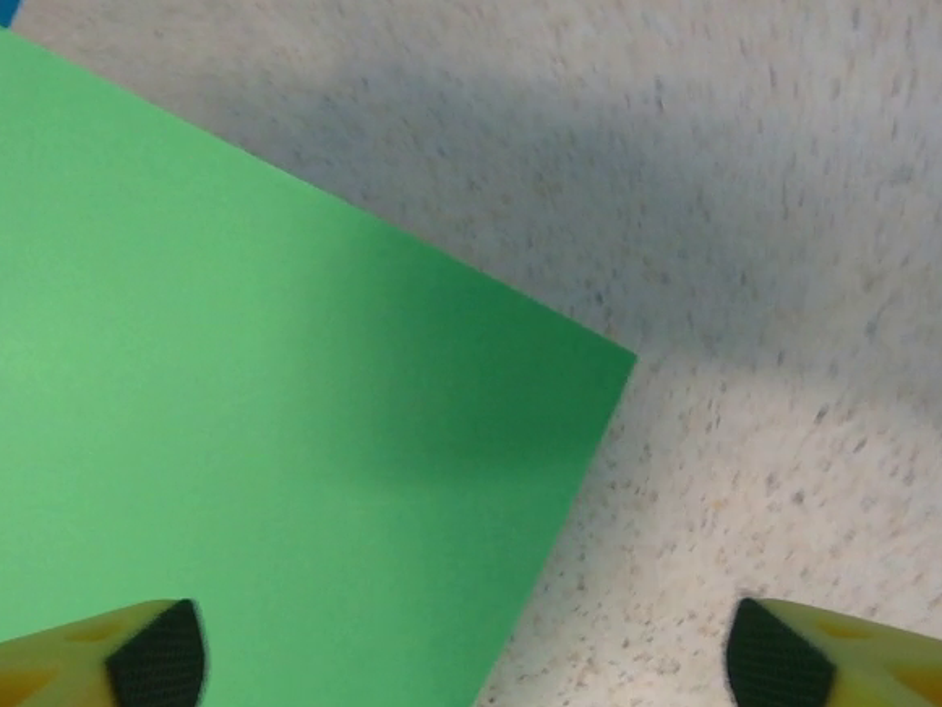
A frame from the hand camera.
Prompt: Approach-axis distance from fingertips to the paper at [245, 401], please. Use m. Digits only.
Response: 0.08

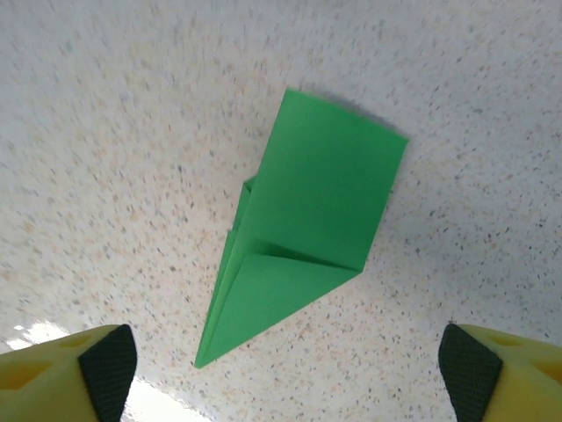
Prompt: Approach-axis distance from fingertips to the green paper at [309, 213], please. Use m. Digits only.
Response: 0.14

